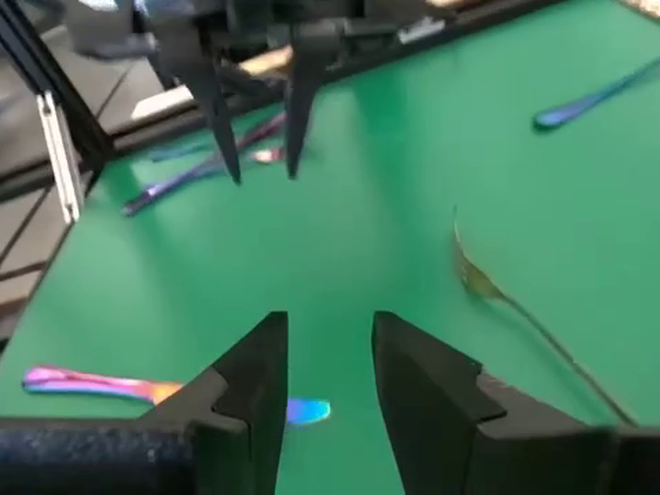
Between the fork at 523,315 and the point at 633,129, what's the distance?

0.175 m

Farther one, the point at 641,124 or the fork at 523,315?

The point at 641,124

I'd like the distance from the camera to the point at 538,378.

0.219 m

